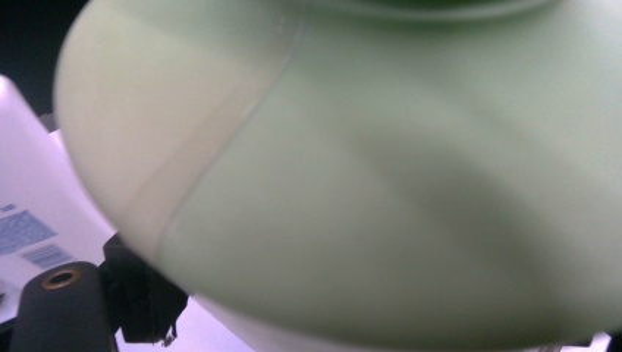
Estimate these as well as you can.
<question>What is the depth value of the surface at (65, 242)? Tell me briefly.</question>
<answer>About 251 mm from the camera.</answer>
